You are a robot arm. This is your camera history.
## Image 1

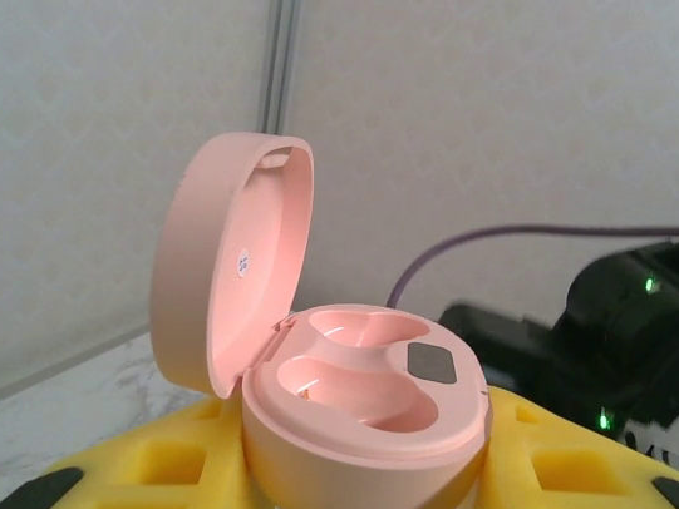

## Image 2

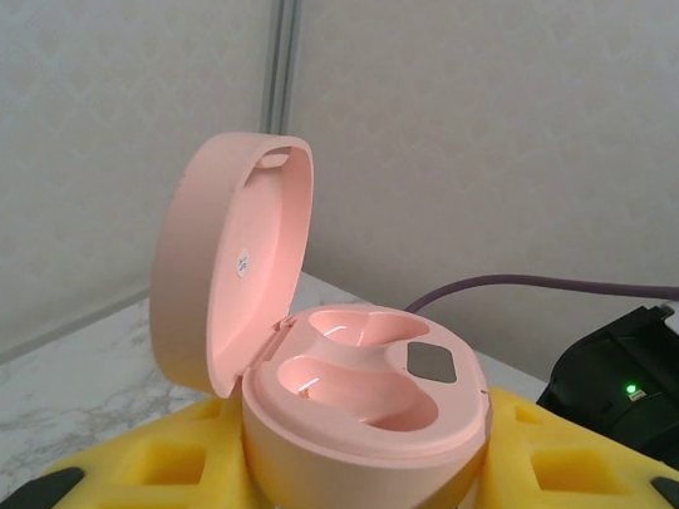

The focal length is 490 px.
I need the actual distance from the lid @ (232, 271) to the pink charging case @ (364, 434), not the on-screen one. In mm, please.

40mm

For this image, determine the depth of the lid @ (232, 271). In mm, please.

88mm

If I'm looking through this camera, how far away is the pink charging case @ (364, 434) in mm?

62mm

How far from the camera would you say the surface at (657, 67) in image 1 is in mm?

580mm

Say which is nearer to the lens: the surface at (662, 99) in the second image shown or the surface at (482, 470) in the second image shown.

The surface at (482, 470) in the second image shown

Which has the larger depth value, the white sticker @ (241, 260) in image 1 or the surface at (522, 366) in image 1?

The surface at (522, 366) in image 1

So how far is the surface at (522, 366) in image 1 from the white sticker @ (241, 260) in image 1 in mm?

201mm

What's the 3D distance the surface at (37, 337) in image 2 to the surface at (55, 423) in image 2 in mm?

158mm

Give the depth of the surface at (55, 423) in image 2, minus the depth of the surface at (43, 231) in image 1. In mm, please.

-76mm

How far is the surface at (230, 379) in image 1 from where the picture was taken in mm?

76mm

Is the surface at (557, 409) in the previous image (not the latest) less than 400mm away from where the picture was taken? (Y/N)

Y

